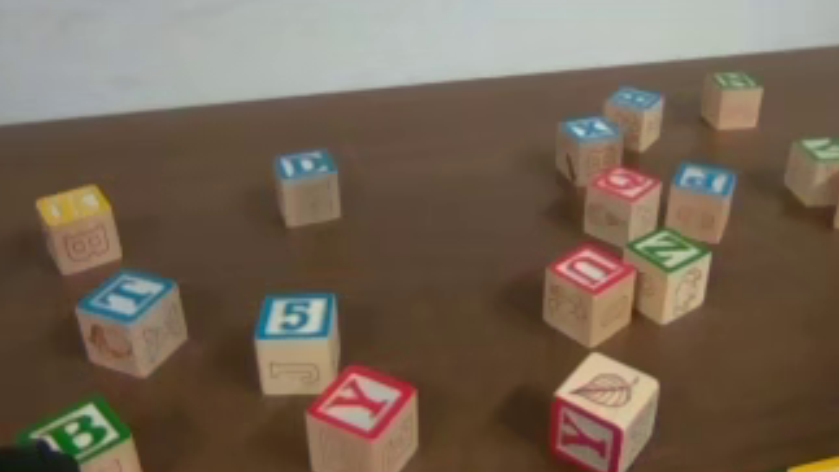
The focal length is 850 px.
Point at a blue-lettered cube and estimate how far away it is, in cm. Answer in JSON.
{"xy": [294, 338], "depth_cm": 33.9}
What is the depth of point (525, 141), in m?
0.56
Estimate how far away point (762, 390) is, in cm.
35.9
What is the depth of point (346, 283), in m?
0.42
